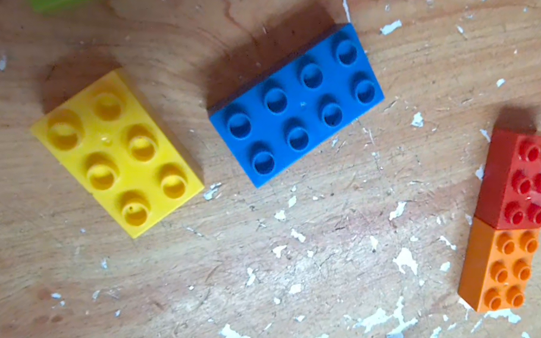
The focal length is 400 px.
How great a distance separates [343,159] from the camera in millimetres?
188

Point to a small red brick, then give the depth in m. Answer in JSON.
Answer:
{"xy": [518, 177], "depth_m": 0.185}

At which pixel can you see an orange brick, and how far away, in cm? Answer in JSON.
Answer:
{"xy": [496, 270], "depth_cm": 19.6}

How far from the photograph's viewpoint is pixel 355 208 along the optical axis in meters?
0.20

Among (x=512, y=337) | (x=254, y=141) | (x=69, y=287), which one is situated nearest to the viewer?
(x=254, y=141)

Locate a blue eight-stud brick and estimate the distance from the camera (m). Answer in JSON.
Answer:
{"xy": [298, 103], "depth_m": 0.157}

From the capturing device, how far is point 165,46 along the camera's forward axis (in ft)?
0.54

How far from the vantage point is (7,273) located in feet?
0.57

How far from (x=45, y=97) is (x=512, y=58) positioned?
20.6 centimetres

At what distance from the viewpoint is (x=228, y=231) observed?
187 mm

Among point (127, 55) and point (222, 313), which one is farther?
point (222, 313)

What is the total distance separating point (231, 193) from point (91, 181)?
0.179ft

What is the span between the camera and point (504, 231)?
194 mm

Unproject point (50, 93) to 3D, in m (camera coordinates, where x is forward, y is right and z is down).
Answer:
(0.162, -0.076, -0.024)

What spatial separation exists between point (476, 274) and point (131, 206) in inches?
6.96

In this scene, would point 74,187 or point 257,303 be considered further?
point 257,303

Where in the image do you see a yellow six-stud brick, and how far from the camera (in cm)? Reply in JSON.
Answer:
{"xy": [116, 152], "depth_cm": 15.1}

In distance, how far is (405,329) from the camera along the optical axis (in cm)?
22.1

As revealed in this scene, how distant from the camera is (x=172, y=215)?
18.0cm

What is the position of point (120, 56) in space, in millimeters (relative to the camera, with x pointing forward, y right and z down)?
(162, -53, -38)

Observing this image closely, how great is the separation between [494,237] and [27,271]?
0.699 ft
